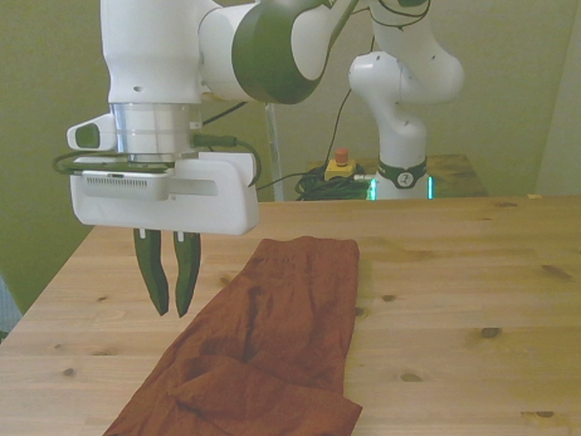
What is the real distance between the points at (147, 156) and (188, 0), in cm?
14.8
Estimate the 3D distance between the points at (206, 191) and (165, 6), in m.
0.167
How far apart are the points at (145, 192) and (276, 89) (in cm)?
16.8
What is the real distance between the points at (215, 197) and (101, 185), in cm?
13.0
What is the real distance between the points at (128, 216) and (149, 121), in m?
0.112
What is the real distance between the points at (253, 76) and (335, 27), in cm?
12.2
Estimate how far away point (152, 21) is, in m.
0.424
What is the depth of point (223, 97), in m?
0.520
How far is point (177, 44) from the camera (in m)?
0.440
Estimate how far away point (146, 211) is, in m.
0.496
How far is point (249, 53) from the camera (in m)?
0.447
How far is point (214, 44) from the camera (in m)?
0.474
